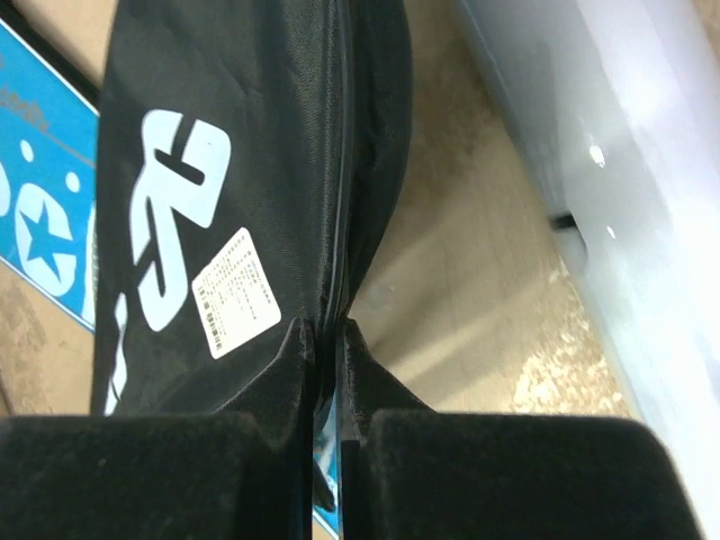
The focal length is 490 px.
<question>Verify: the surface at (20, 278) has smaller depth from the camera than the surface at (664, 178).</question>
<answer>no</answer>
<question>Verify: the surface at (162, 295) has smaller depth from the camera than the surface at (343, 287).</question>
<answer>no</answer>
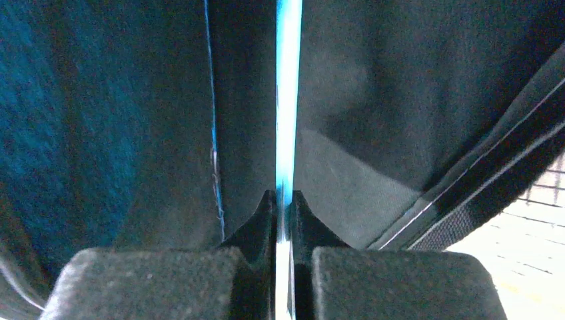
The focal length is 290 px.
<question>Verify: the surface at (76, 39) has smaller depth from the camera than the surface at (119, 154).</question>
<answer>yes</answer>
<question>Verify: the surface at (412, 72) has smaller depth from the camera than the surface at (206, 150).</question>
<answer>yes</answer>
